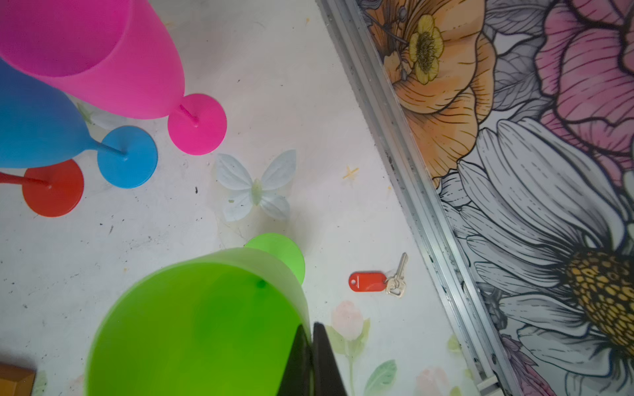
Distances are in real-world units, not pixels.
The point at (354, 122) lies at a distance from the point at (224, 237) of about 218 millimetres.
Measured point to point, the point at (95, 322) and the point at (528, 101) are 509 millimetres apart.
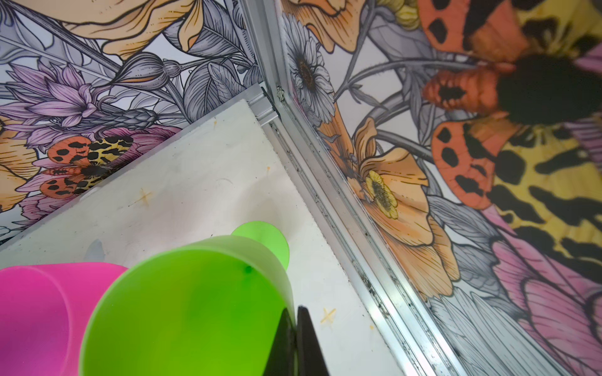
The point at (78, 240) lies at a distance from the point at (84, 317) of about 266 millimetres.
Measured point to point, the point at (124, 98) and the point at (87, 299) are 234 millimetres apart.
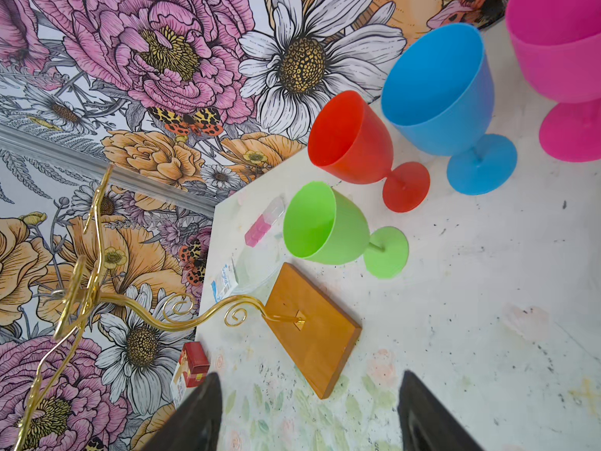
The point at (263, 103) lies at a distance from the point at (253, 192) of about 263 millimetres.
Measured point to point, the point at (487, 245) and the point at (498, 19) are 298 millimetres apart.
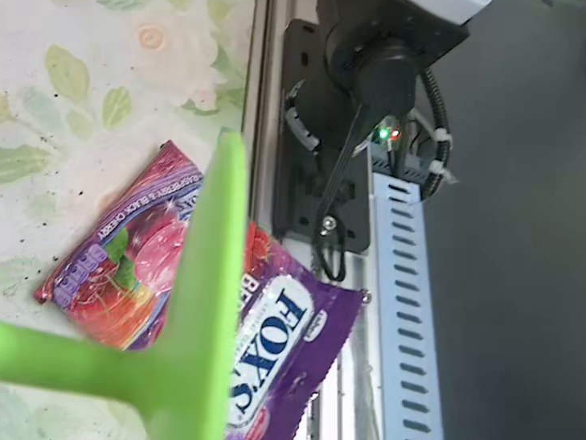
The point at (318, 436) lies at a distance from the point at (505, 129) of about 323 millimetres.
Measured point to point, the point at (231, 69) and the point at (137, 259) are 196 millimetres apart.
